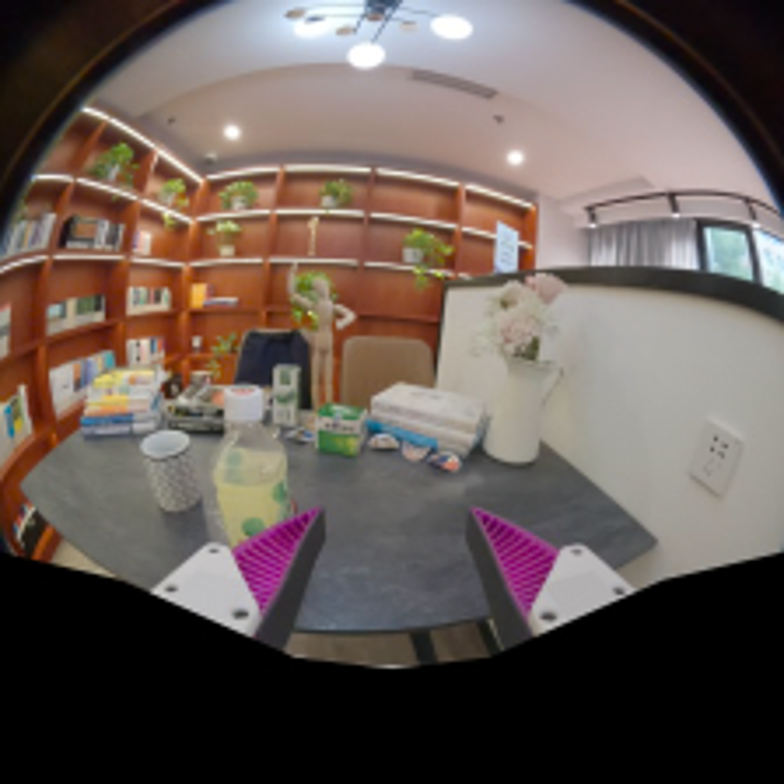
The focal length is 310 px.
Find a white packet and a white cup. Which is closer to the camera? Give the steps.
White packet: at (428, 418), depth ≈ 62.4 cm
White cup: at (169, 467), depth ≈ 30.7 cm
Comparison: 30.7 < 62.4
Answer: white cup
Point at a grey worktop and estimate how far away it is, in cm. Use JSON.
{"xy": [393, 533], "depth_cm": 37.3}
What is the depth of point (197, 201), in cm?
187.0
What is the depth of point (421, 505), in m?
0.439
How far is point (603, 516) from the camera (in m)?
0.391
